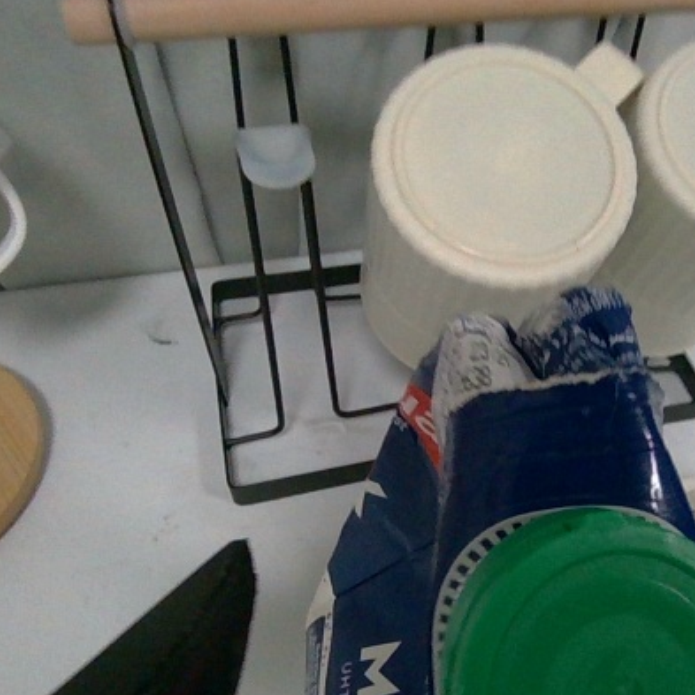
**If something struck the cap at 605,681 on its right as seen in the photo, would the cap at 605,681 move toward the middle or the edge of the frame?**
the middle

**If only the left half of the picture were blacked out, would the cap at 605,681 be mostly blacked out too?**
no

